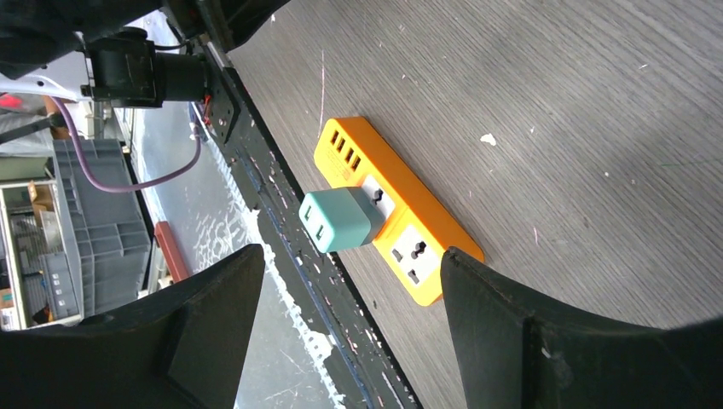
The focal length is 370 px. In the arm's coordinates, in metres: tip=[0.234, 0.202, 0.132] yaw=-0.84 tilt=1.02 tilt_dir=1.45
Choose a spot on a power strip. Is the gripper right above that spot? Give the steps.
Power strip: pixel (357, 161)
Where the gripper would land: (494, 213)
Error right in the picture ≈ -0.099 m
Error up in the picture ≈ 0.029 m
Picture right, in the arm's axes = (cos(yaw), sin(yaw)) = (cos(-0.84), sin(-0.84)) = (0.667, -0.745)
Picture up, in the arm's axes = (-sin(yaw), cos(yaw)) = (0.745, 0.667)
Move = error right · picture right + error up · picture up = -0.099 · (0.667, -0.745) + 0.029 · (0.745, 0.667) = (-0.044, 0.093) m
Goal = tip + move = (0.234, 0.202) + (-0.044, 0.093) = (0.190, 0.295) m
Length of the move = √((-0.044)² + 0.093²) = 0.103 m
Lined up (within 0.02 m)? 0.103 ≥ 0.02, so no
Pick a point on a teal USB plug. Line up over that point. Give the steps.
Teal USB plug: pixel (342, 219)
Where the gripper would land: (494, 213)
Error right in the picture ≈ -0.075 m
Error up in the picture ≈ -0.006 m
Picture right, in the arm's axes = (cos(yaw), sin(yaw)) = (cos(-0.84), sin(-0.84)) = (0.667, -0.745)
Picture up, in the arm's axes = (-sin(yaw), cos(yaw)) = (0.745, 0.667)
Move = error right · picture right + error up · picture up = -0.075 · (0.667, -0.745) + (-0.006) · (0.745, 0.667) = (-0.054, 0.052) m
Goal = tip + move = (0.234, 0.202) + (-0.054, 0.052) = (0.180, 0.254) m
Length of the move = √((-0.054)² + 0.052²) = 0.075 m
Lined up before the move (within 0.02 m)? 0.075 ≥ 0.02, so no
